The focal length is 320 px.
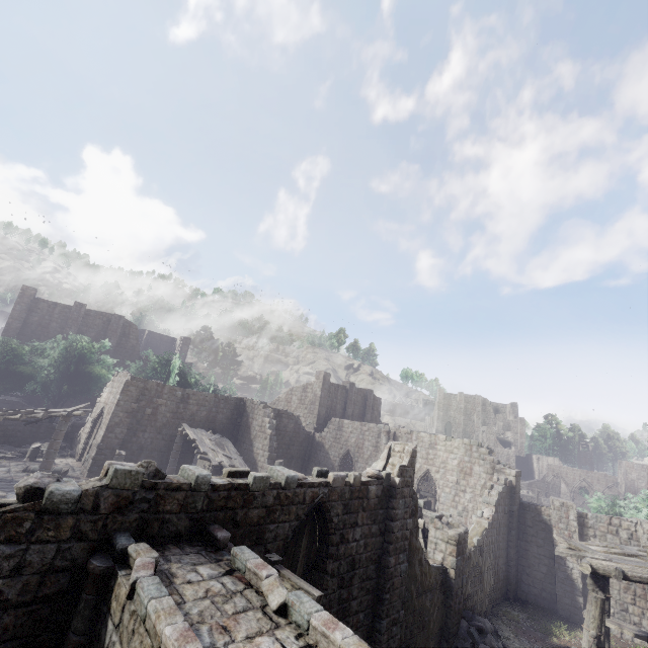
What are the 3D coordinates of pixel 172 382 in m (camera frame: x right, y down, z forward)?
(-16.53, 6.36, 35.38)

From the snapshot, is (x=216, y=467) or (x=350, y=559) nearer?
(x=350, y=559)

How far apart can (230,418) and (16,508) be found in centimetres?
2502

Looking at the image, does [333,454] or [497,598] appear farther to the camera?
[333,454]

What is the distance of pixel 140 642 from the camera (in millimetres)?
3926

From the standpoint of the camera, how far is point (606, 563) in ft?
34.6

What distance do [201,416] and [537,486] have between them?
206 ft

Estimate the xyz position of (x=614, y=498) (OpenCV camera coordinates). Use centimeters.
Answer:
(2768, 1667, 3092)

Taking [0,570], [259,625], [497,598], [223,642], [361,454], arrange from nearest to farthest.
[223,642], [259,625], [0,570], [497,598], [361,454]

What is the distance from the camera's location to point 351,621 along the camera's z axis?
998cm

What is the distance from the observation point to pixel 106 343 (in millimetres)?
33625

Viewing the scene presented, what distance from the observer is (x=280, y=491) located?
27.2 ft

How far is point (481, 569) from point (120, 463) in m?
19.8

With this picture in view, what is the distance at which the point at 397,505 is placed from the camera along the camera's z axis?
11.7 meters

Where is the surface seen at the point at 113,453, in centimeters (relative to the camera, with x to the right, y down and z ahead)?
(-1438, 883, 2217)

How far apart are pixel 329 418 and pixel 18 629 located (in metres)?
34.6

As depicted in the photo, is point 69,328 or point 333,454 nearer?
point 333,454

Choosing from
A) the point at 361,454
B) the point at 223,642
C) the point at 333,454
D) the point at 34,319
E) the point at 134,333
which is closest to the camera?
the point at 223,642

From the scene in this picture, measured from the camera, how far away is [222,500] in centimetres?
715

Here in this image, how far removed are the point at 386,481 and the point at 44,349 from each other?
36.9 m

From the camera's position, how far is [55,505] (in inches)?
203

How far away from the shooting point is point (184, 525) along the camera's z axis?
6.54 metres

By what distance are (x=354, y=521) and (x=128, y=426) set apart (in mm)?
19689
